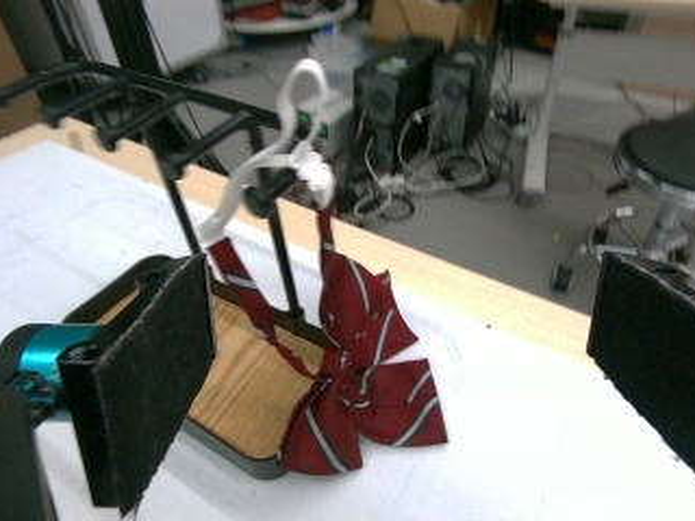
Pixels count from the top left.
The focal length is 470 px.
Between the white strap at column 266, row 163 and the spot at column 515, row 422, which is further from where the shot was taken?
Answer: The spot at column 515, row 422 is the farther one.
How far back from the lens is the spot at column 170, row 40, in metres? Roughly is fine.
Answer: Maybe 2.09 m.
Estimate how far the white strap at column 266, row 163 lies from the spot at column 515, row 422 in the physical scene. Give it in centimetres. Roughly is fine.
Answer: Straight line: 23 cm.
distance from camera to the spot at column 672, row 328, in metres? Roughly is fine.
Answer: 0.08 m from the camera.
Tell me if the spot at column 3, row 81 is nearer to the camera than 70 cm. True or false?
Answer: false
